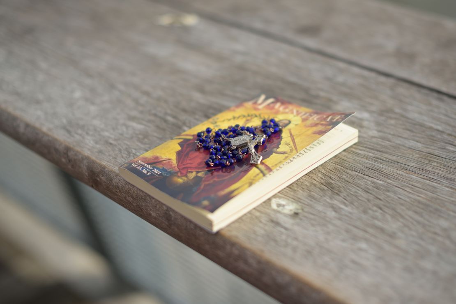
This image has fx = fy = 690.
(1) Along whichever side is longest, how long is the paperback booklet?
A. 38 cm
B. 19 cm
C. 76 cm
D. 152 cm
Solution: B
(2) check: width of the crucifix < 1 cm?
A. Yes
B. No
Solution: B
